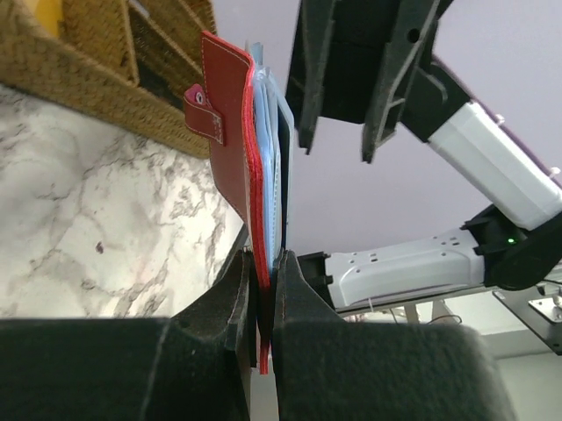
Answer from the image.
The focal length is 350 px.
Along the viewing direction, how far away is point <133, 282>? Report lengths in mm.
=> 311 mm
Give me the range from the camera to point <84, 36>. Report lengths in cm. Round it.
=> 29 cm
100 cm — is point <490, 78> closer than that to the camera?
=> yes
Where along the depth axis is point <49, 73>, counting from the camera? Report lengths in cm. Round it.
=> 23 cm
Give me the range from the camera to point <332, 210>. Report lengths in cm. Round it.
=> 77 cm
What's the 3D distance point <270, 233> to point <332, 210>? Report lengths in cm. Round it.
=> 67 cm
